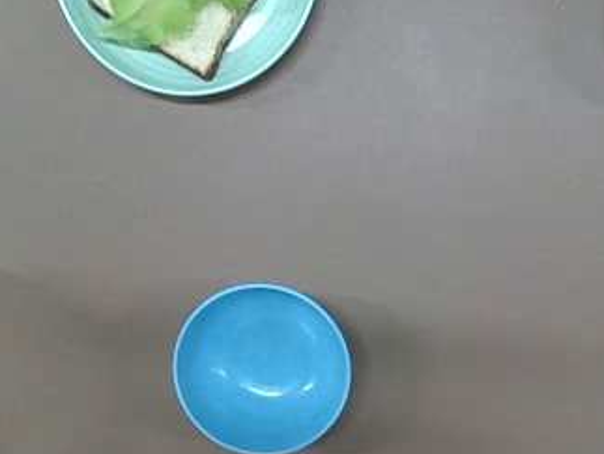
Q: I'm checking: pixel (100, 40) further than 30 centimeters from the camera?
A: yes
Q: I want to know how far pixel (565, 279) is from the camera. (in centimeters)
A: Estimated at 56.0 centimeters.
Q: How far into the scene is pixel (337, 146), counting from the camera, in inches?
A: Roughly 22.6 inches.
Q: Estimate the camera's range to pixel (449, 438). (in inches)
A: 22.9 inches or so.
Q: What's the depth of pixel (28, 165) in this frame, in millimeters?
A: I'd estimate 604 millimeters.
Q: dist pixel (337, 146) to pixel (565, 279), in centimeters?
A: Around 20.9 centimeters, point to point.
